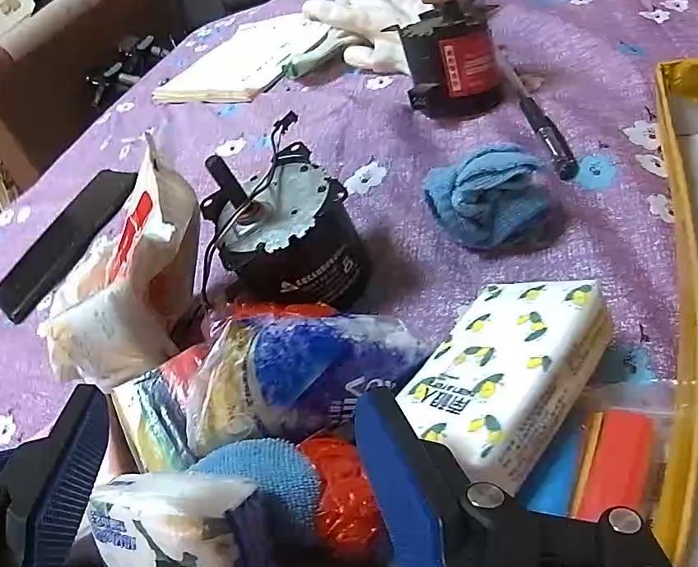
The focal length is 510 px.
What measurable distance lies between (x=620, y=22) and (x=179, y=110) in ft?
1.434

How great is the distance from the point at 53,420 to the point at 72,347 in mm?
64

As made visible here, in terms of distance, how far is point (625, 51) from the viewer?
289 mm

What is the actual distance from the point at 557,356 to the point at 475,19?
8.49 inches

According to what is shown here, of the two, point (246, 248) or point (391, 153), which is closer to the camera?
point (246, 248)

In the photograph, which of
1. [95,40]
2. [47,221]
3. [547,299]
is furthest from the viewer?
[95,40]

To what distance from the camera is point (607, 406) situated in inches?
5.95

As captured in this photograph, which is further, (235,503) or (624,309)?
(624,309)

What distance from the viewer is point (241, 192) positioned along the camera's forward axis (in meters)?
0.208

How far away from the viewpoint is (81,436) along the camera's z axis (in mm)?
88

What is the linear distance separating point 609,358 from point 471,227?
0.269 feet

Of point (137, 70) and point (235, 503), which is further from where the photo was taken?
point (137, 70)

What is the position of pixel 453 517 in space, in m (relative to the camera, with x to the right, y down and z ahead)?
(0.019, 0.039, 0.078)

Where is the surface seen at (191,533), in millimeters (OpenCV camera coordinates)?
(-37, 64, 112)

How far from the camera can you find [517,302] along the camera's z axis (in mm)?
167

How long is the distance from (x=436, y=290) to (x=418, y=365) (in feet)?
0.182

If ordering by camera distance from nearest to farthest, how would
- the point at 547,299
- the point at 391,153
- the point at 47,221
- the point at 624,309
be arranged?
the point at 547,299
the point at 624,309
the point at 391,153
the point at 47,221

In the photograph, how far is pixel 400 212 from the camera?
259mm

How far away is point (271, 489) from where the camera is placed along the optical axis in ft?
0.444

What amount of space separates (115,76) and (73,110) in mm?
174

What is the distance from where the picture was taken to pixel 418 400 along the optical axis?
16.0cm

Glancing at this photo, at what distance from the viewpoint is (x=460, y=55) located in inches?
10.60

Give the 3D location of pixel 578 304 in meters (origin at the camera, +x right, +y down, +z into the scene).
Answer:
(0.073, 0.007, 0.148)
